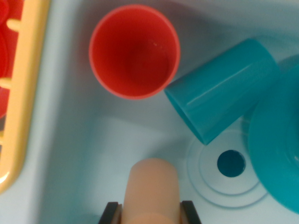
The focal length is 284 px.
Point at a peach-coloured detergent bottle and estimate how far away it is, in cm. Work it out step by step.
Position in the image: (151, 191)
Edges: (125, 191), (179, 191)
Apparent size = 179 - 125 = 54 px
Actual size ≈ 2.8 cm
Distance from the camera = focal length * actual size / apparent size = 284 * 2.8 / 54 = 14.7 cm
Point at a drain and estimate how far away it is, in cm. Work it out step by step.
Position in the image: (231, 163)
Edges: (217, 163), (244, 163)
Apparent size = 244 - 217 = 27 px
Actual size ≈ 1.8 cm
Distance from the camera = focal length * actual size / apparent size = 284 * 1.8 / 27 = 18.9 cm
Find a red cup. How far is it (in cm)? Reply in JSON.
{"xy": [134, 50], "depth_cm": 17.8}
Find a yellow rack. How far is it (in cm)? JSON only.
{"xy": [23, 93], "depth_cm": 12.1}
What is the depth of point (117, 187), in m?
0.19
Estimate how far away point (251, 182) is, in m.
0.19
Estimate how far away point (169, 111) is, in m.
0.19
